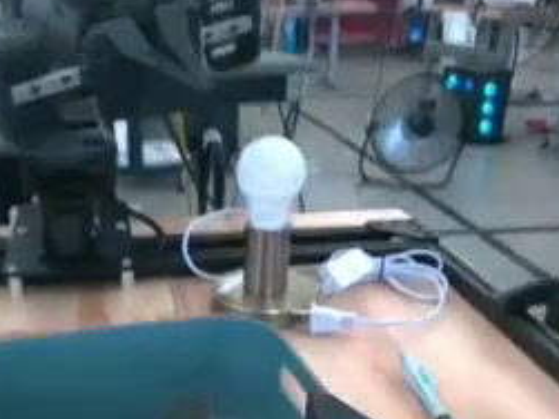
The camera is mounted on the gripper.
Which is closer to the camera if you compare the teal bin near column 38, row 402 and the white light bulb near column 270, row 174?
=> teal bin
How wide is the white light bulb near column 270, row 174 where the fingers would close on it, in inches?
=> 2.1
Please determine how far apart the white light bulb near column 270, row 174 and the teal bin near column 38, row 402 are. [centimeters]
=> 26.2
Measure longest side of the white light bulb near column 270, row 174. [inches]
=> 3.0
